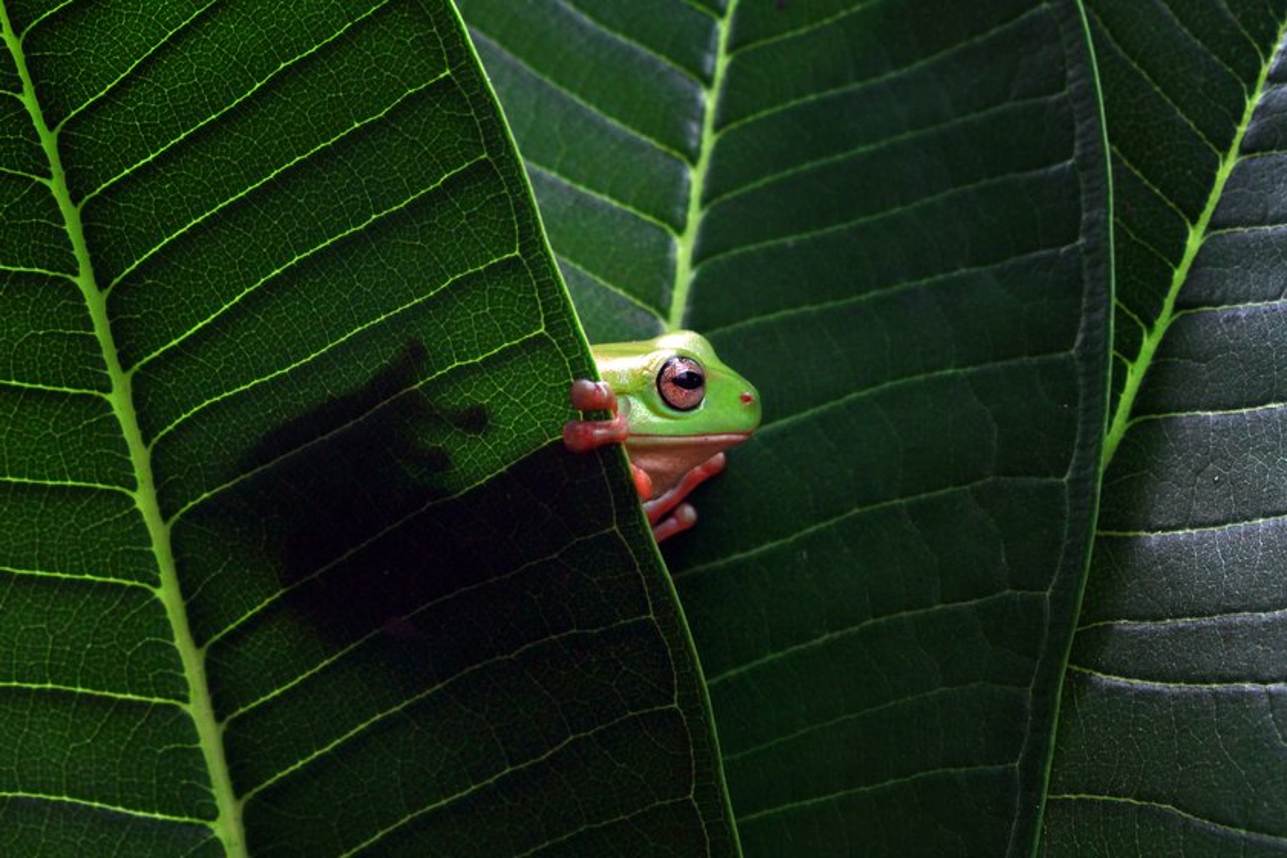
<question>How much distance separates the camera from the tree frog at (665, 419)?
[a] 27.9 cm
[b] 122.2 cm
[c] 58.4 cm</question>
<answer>[a]</answer>
